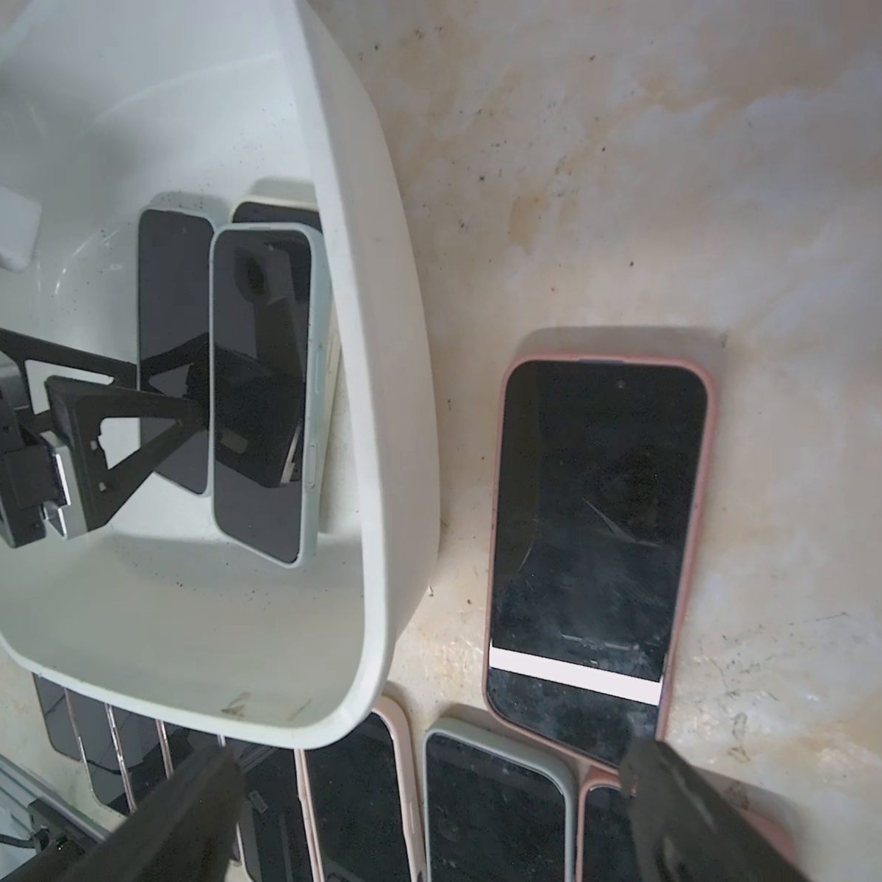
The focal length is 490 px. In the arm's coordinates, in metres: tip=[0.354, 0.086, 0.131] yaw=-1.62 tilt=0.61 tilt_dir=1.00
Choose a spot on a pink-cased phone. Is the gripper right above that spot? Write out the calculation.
Pink-cased phone: at (533, 356)
Going straight down, the gripper lands at: (588, 561)
Offset right in the image ≈ -0.024 m
Offset up in the image ≈ 0.072 m
Image right, in the arm's axes = (cos(yaw), sin(yaw)) = (cos(-1.62), sin(-1.62)) = (-0.049, -0.999)
Image up, in the arm's axes = (-sin(yaw), cos(yaw)) = (0.999, -0.049)
Move = offset right × image right + offset up × image up = -0.024 × (-0.049, -0.999) + 0.072 × (0.999, -0.049) = (0.073, 0.020) m
Target = tip + move = (0.354, 0.086) + (0.073, 0.020) = (0.427, 0.106) m
Distance to move = √(0.073² + 0.020²) = 0.076 m
Lined up (within 0.02 m)? 0.076 ≥ 0.02, so no
